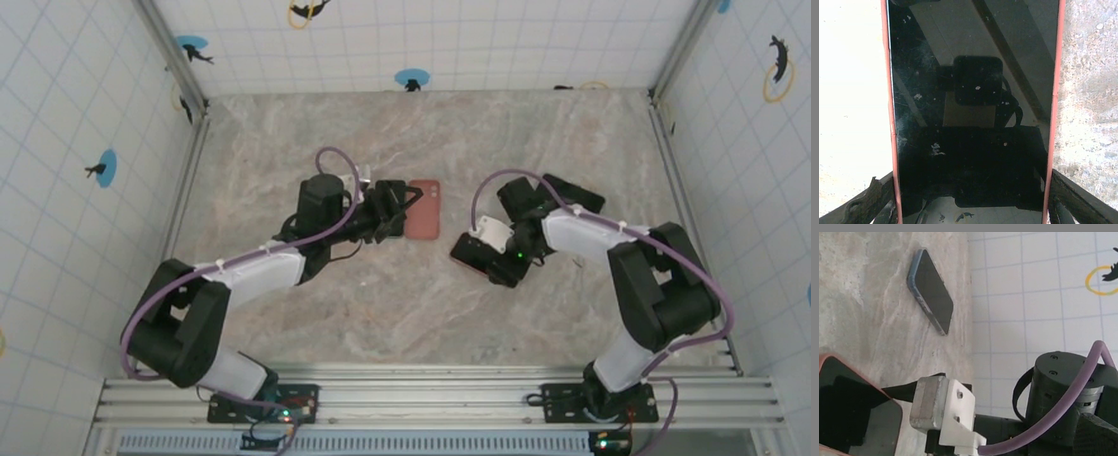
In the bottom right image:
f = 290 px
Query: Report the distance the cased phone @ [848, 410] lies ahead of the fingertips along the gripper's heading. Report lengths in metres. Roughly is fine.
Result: Roughly 0.14 metres.
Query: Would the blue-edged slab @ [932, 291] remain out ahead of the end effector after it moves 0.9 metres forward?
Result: No
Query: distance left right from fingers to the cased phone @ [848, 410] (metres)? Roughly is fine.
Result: Something like 0.09 metres left.
